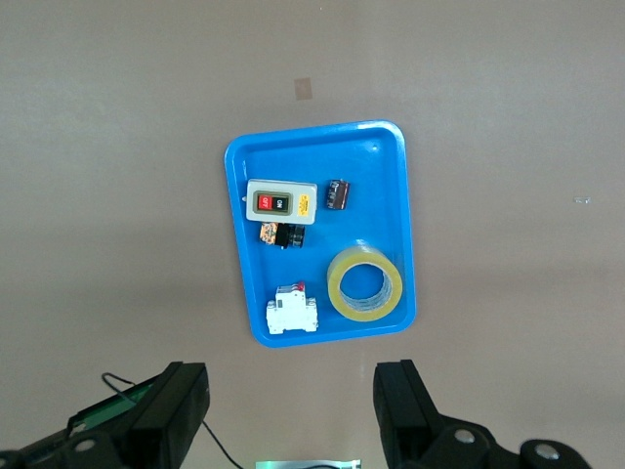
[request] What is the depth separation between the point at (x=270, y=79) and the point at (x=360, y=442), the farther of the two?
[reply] ~13 cm
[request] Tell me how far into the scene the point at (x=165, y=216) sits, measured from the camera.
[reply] ~59 cm
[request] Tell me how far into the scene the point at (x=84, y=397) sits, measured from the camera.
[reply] ~65 cm
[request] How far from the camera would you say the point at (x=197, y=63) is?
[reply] ~55 cm
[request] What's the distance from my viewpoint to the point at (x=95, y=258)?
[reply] ~60 cm
